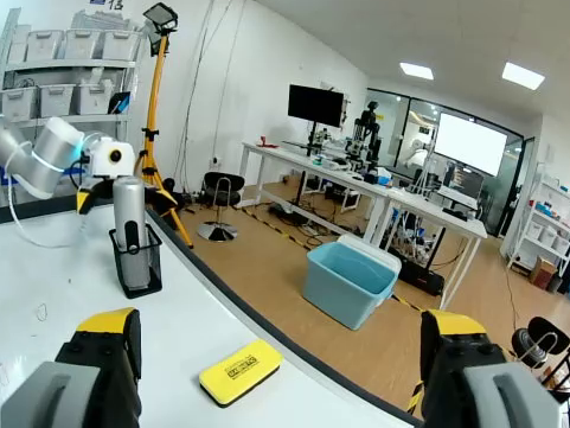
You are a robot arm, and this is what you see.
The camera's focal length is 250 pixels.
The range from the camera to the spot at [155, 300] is 0.4 m.
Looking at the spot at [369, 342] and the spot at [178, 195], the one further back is the spot at [178, 195].
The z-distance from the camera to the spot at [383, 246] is 2.5 m.
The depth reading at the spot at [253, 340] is 0.3 m.
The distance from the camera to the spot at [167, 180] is 2.0 m.
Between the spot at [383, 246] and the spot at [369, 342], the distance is 1.4 m.
